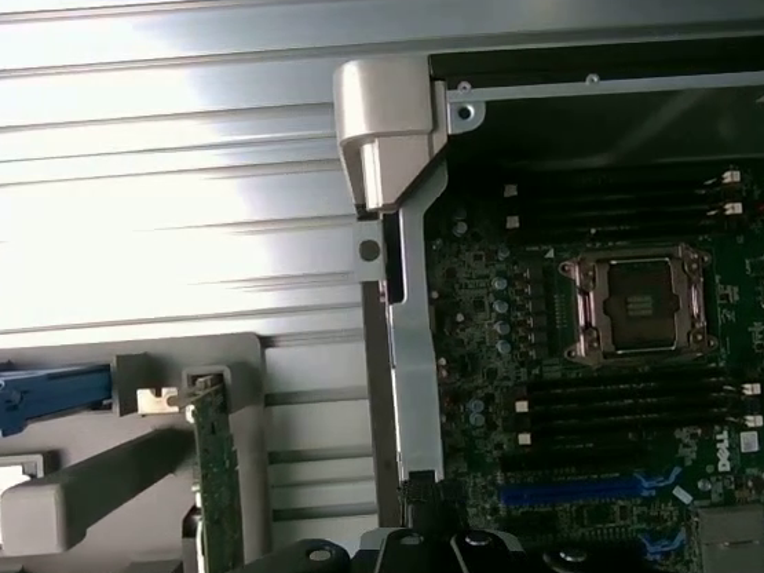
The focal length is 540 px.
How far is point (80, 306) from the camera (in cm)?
37.2
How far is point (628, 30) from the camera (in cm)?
36.8
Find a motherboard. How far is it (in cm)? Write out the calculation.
Position in the image: (633, 321)
Edge pixels: (631, 170), (631, 547)
Size in the image = 547 - 170 = 377 px
True size ≈ 24.8 cm
Distance = focal length · true size / size in the image = 540 · 24.8 / 377 = 35.5 cm
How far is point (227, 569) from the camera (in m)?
0.318
